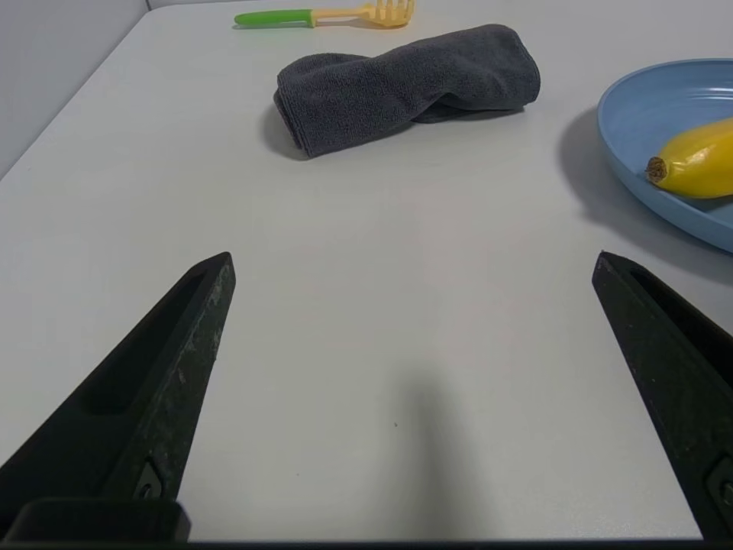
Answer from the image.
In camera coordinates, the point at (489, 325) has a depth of 8 inches.
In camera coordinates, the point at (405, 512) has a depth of 6 inches.
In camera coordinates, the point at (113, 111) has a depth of 14 inches.
